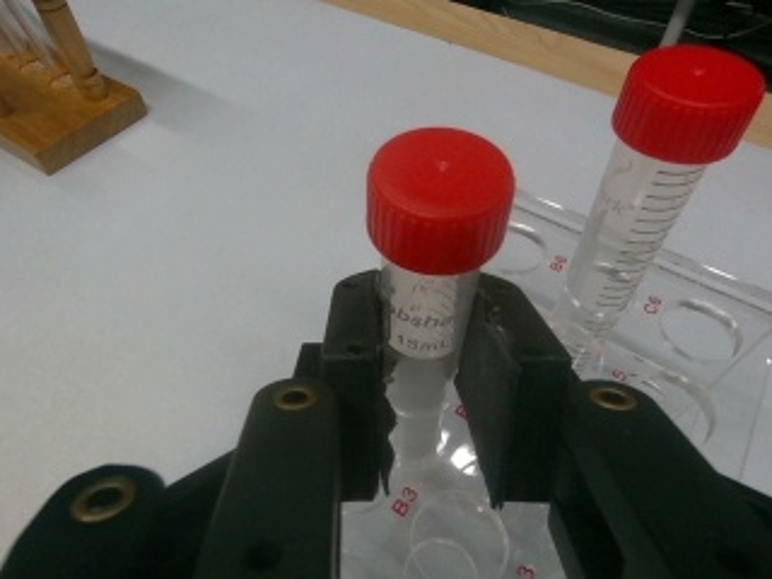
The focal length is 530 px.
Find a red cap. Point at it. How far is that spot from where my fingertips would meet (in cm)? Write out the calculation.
Where the fingertips would meet: at (411, 329), depth ≈ 11.2 cm
Red cap: at (440, 174), depth ≈ 6.3 cm
Forward = object depth - fingertip depth = 6.3 - 11.2 = -4.9 cm
Right of the fingertips ≈ 0.0 cm
Down from the fingertips ≈ -2.2 cm
Straight-line distance = √(forward² + right² + down²) = √((-4.9)² + 0.0² + (-2.2)²) = 5.4 cm
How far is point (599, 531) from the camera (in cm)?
6.8
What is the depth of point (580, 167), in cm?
26.7
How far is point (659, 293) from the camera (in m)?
0.128
